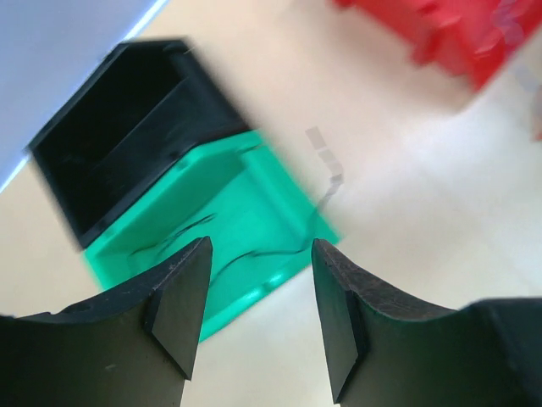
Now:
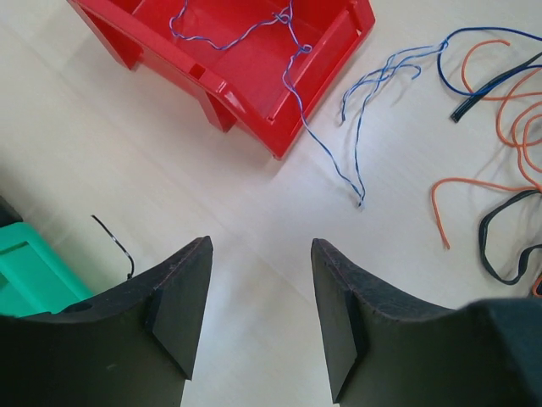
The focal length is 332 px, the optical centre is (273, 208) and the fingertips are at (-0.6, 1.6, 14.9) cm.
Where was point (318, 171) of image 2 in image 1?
[511, 109]
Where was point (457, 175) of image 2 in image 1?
out of view
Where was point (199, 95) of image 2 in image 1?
[417, 33]
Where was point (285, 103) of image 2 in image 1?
[501, 38]
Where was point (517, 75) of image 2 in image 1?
out of view
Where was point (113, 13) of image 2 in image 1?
out of view
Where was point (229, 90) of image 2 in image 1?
[460, 23]
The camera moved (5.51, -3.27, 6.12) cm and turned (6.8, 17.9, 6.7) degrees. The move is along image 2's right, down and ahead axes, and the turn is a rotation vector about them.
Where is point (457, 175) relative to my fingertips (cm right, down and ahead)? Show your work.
Same point in image 1: out of view, so can't triangulate
Estimated depth ≈ 24.4 cm
Right of the camera ≈ 13.7 cm
Down from the camera ≈ -2.5 cm
From the fingertips = (right, down, depth) − fingertips = (13.7, -2.5, 24.4) − (-0.6, 1.6, 14.9) = (14.3, -4.1, 9.5) cm
Would the fingertips close on that exact spot? no
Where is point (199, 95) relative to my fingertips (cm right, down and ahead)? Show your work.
Same point in image 1: (417, 33)
Lens distortion: small
Without the rotation = (417, 33) rotated by (-6.8, -17.9, -6.7) degrees = (285, 83)
Shift in x = 285 − 199 = 86 px
Pixels from centre = 285 − 273 = 12 px
Depth = (focal length × move right − pixels from centre × move ahead) / shift = (332 × 5.51 − 12 × 6.12) / 86 = (1829.32 − 73.44) / 86 = 1755.88 / 86 = 20.4 cm
Right of the camera = (x − centre x) × depth / focal length = (199 − 273) × 20.4 / 332 = -4.5 cm
Down from the camera = (y − centre y) × depth / focal length = (95 − 208) × 20.4 / 332 = -6.9 cm
From the fingertips = (right, down, depth) − fingertips = (-4.5, -6.9, 20.4) − (-0.6, 1.6, 14.9) = (-3.9, -8.5, 5.5) cm
Would the fingertips close on that exact spot? no
